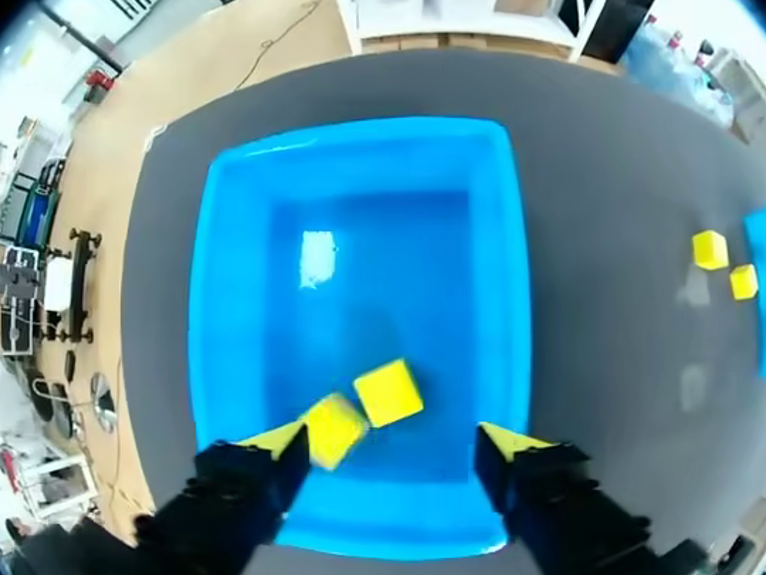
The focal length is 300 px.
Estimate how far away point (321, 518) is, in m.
0.145
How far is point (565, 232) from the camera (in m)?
0.187
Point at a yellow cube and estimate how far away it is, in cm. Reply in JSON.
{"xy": [387, 392], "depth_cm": 17.3}
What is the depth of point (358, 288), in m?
0.197
